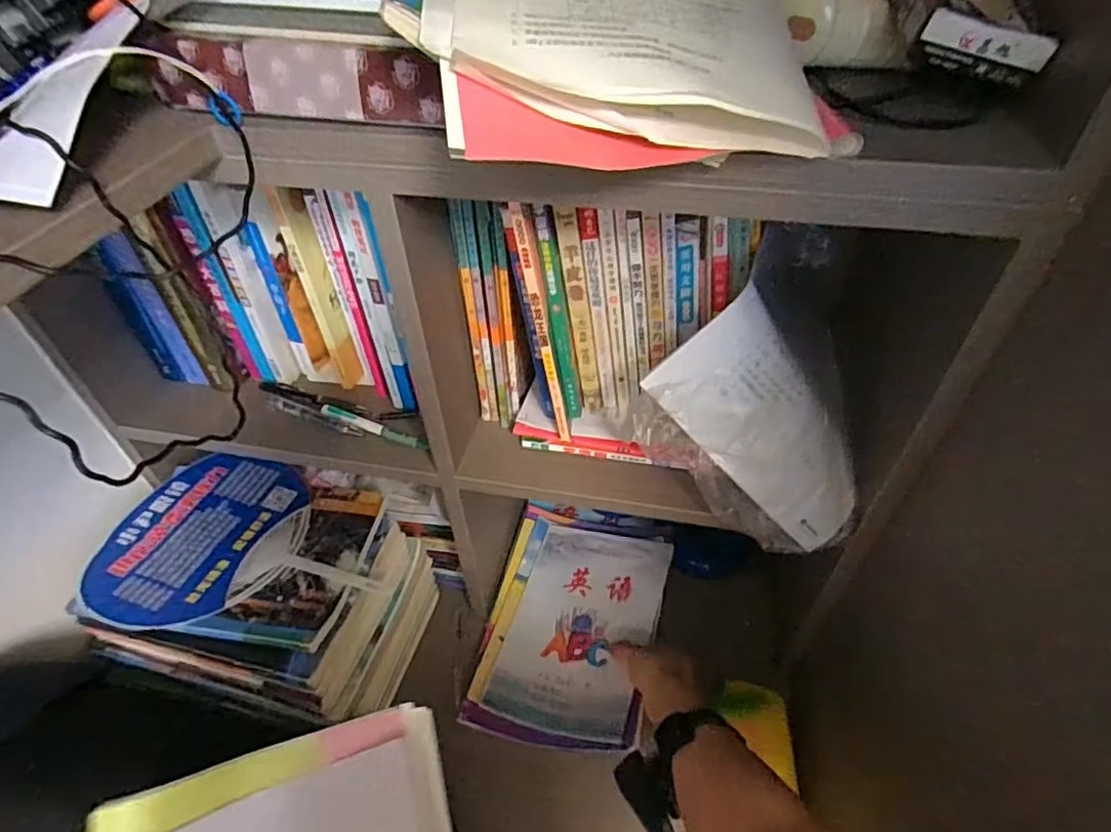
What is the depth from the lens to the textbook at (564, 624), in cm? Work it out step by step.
Edges: (595, 531), (554, 734)
True size parallel to the image plane ≈ 25.8 cm
Apparent size = √((595 - 554)² + (734 - 531)²) = 207 px
Focal length ≈ 600 px
Depth = focal length × true size / apparent size = 600 × 25.8 / 207 = 74.8 cm
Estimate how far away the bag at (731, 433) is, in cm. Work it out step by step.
Edges: (658, 364), (847, 530)
True size parallel to the image plane ≈ 20.2 cm
Apparent size = √((847 - 658)² + (530 - 364)²) = 252 px
Depth = focal length × true size / apparent size = 600 × 20.2 / 252 = 48.1 cm
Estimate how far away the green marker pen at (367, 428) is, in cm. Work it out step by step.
Edges: (319, 409), (426, 449)
True size parallel to the image plane ≈ 11.5 cm
Apparent size = √((426 - 319)² + (449 - 409)²) = 114 px
Depth = focal length × true size / apparent size = 600 × 11.5 / 114 = 60.5 cm
